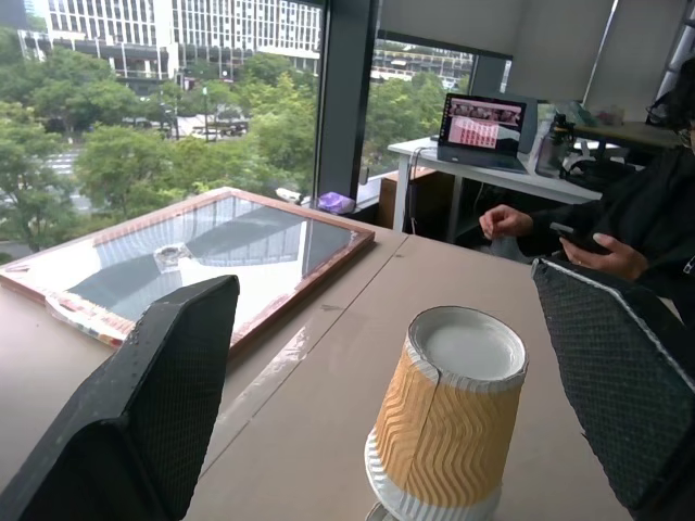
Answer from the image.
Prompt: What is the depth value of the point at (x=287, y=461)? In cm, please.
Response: Around 29.9 centimeters.

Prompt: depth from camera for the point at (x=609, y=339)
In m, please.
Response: The camera is 0.073 meters from the point at (x=609, y=339).

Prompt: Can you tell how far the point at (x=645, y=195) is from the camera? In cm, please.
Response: Close to 86.9 centimeters.

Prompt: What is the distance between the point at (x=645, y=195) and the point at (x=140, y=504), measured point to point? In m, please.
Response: ~1.043 meters

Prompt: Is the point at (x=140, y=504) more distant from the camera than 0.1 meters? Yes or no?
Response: no

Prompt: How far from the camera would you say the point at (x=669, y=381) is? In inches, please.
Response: 2.4 inches.

